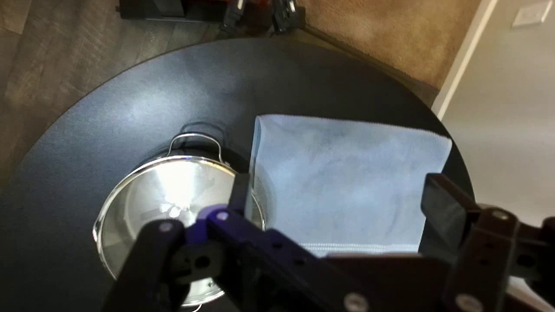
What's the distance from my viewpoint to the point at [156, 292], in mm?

The camera is 80 millimetres from the point at [156, 292].

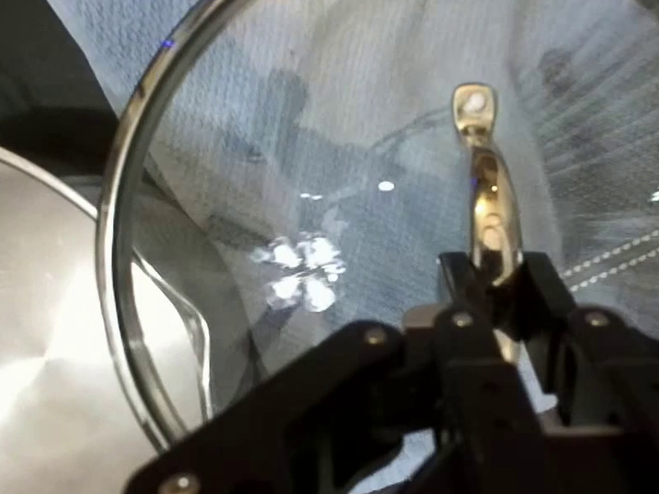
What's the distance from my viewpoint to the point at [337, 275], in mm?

The camera is 339 millimetres from the point at [337, 275].

